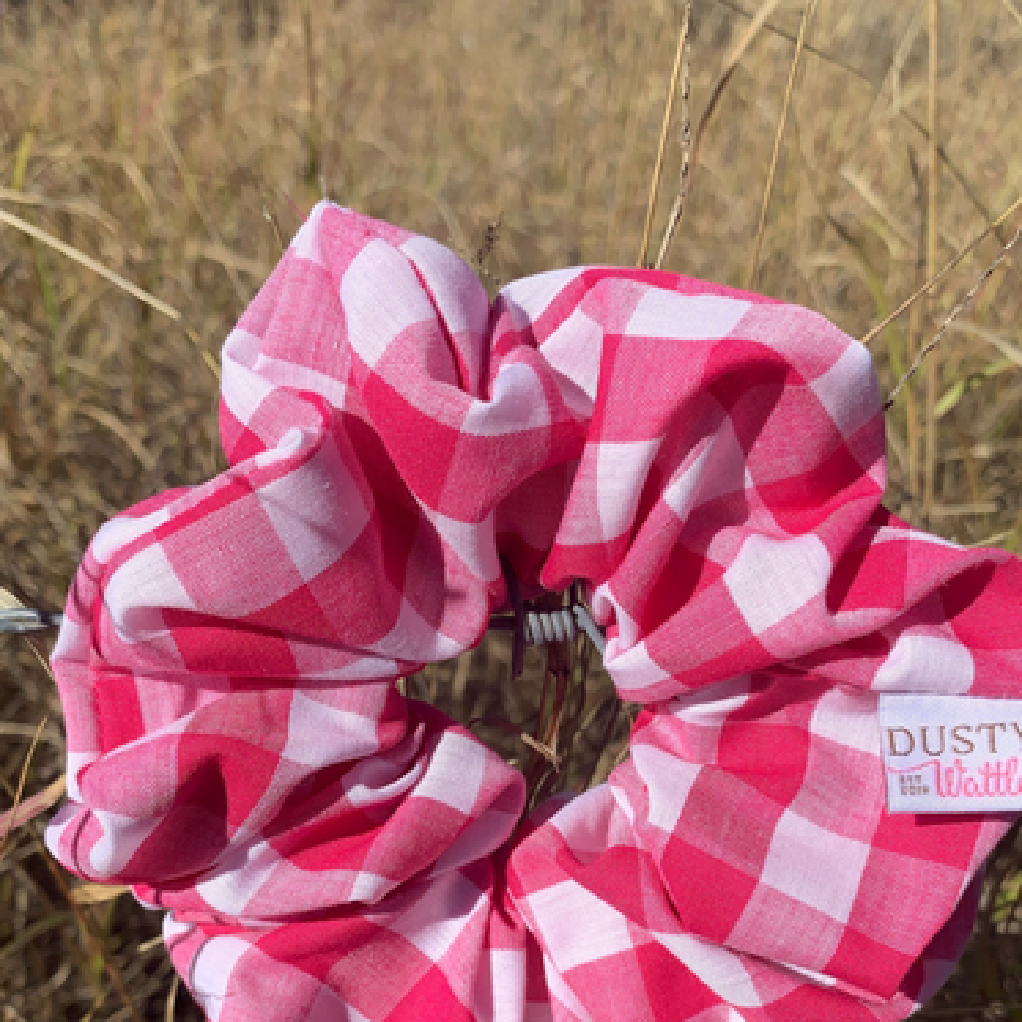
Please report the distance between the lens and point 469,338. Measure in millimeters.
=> 197
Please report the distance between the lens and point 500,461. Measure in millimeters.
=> 192
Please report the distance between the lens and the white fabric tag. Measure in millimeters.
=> 201
